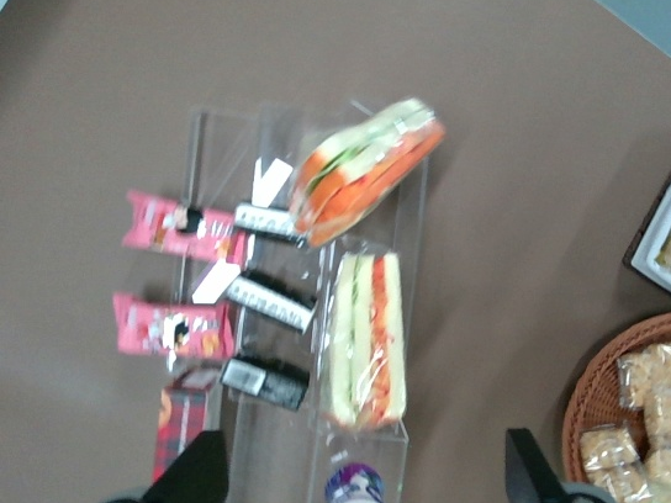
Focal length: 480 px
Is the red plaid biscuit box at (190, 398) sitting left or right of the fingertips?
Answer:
left
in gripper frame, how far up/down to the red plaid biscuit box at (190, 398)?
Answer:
down: 9.9 cm
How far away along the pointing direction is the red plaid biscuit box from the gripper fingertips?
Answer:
about 26.5 cm
